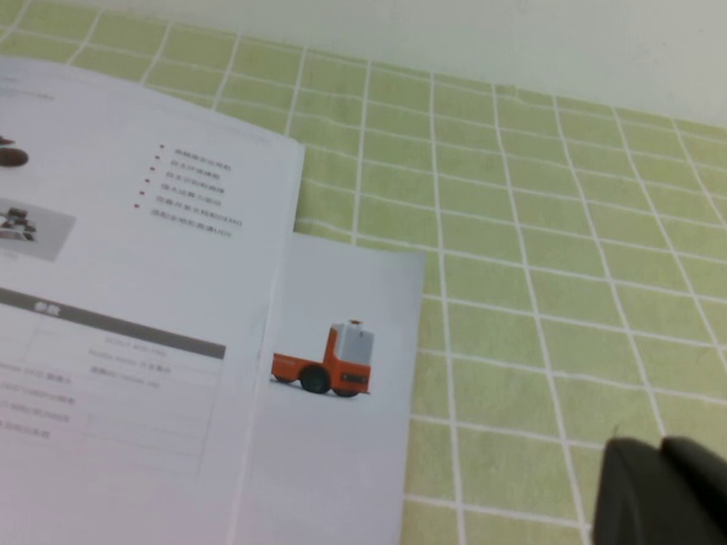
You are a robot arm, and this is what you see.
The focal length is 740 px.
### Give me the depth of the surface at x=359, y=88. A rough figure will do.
Somewhere near 0.53 meters.

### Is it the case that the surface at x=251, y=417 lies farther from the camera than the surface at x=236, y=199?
Nope.

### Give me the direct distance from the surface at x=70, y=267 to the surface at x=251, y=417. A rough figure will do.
About 0.11 meters apart.

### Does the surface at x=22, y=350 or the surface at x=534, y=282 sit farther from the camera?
I think the surface at x=534, y=282.

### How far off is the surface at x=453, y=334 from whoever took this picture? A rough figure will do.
0.37 meters or so.

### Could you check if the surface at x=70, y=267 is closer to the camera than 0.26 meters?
Nope.

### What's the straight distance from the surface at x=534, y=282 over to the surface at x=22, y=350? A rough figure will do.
About 0.26 meters.

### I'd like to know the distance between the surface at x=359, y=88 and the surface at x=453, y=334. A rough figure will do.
roughly 0.23 meters

